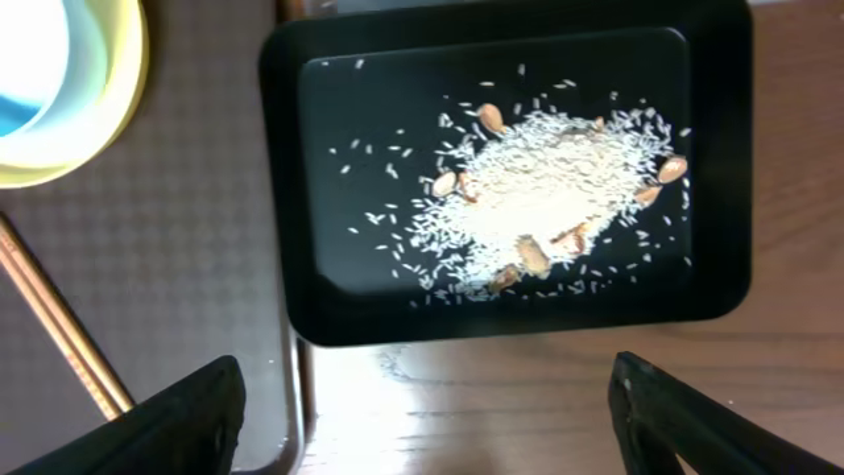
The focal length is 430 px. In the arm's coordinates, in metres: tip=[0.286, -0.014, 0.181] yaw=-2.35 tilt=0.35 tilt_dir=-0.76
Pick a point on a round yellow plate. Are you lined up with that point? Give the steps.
Round yellow plate: pixel (95, 127)
Where the gripper would land: (421, 266)
Error right in the image: about -0.208 m
Error up in the image: about 0.090 m
Image right, in the arm's axes = (cos(yaw), sin(yaw)) = (cos(-2.35), sin(-2.35)) = (-0.703, -0.711)
Image up, in the arm's axes = (-sin(yaw), cos(yaw)) = (0.711, -0.703)
Move = error right * image right + error up * image up = -0.208 * (-0.703, -0.711) + 0.090 * (0.711, -0.703) = (0.210, 0.085) m
Goal = tip + move = (0.286, -0.014) + (0.210, 0.085) = (0.496, 0.071) m
Length of the move = sqrt(0.210^2 + 0.085^2) = 0.227 m
Lined up (within 0.02 m)? 0.227 >= 0.02, so no
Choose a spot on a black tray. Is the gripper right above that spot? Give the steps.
Black tray: pixel (657, 50)
Where the gripper would land: (421, 266)
Error right in the image: about 0.148 m
Error up in the image: about 0.139 m
Image right, in the arm's axes = (cos(yaw), sin(yaw)) = (cos(-2.35), sin(-2.35)) = (-0.703, -0.711)
Image up, in the arm's axes = (-sin(yaw), cos(yaw)) = (0.711, -0.703)
Move = error right * image right + error up * image up = 0.148 * (-0.703, -0.711) + 0.139 * (0.711, -0.703) = (-0.005, -0.203) m
Goal = tip + move = (0.286, -0.014) + (-0.005, -0.203) = (0.281, -0.217) m
Length of the move = sqrt((-0.005)^2 + (-0.203)^2) = 0.203 m
Lined up (within 0.02 m)? 0.203 >= 0.02, so no
